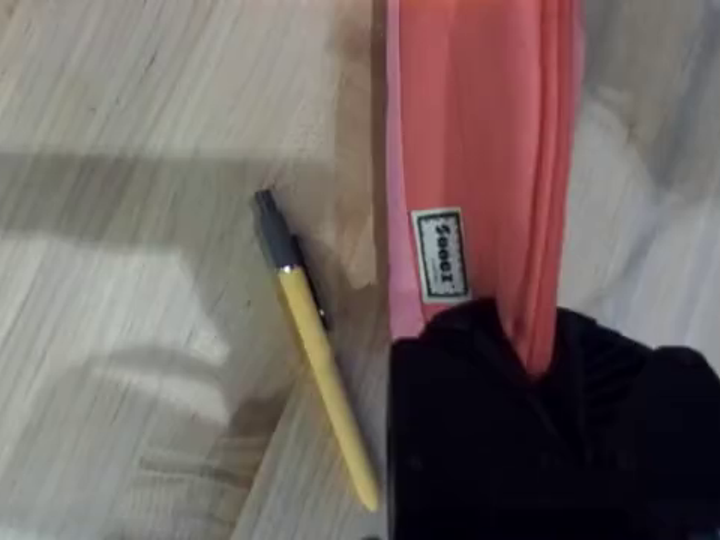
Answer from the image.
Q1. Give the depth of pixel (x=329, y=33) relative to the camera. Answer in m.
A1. Approx. 0.235 metres.

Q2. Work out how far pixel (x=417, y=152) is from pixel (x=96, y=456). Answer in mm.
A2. Approx. 165 millimetres.

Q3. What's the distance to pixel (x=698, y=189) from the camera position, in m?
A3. Approx. 0.310 metres.

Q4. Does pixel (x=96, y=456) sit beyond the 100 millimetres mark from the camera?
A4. Yes.

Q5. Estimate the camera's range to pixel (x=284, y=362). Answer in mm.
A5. Approx. 232 millimetres.

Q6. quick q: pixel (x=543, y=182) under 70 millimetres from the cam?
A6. No.

